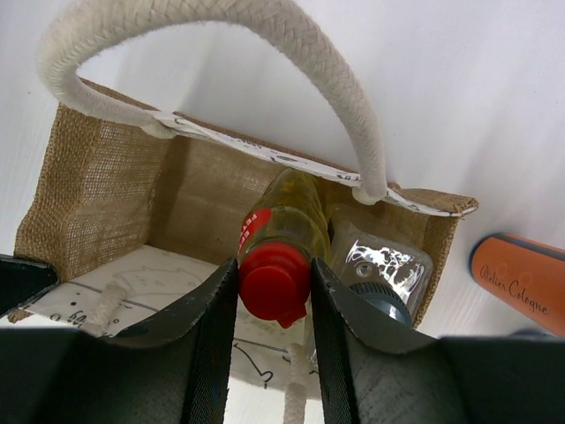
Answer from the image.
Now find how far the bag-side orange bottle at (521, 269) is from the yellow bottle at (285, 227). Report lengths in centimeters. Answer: About 19.8 centimeters.
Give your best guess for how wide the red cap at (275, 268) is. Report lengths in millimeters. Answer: About 26 millimeters across.
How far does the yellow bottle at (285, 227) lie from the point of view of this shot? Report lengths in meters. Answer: 0.155 meters.
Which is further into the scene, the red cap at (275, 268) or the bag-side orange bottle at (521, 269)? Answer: Farther: the bag-side orange bottle
